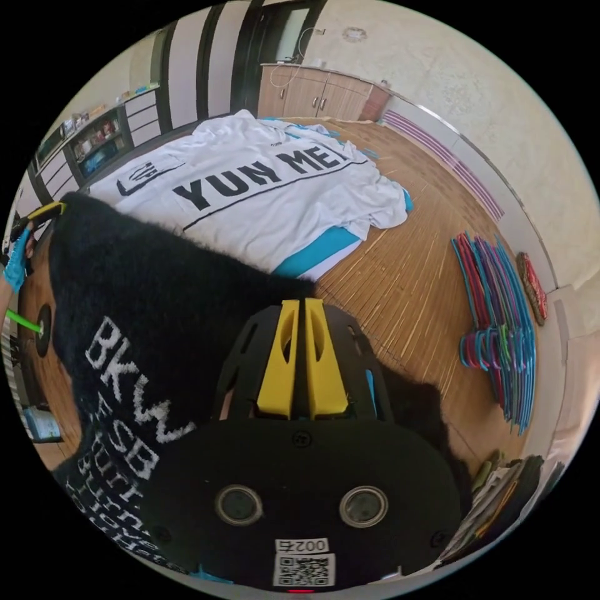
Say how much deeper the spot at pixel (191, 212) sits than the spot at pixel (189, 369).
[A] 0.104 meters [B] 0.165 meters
[A] 0.104 meters

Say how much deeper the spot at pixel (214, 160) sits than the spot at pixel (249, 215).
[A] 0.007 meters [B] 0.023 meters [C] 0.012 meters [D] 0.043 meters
[D] 0.043 meters

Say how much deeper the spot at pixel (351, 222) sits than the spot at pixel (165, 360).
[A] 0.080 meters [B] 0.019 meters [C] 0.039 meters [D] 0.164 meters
[D] 0.164 meters

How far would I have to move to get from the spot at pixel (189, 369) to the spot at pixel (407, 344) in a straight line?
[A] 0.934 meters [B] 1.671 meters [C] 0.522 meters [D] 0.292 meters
[D] 0.292 meters

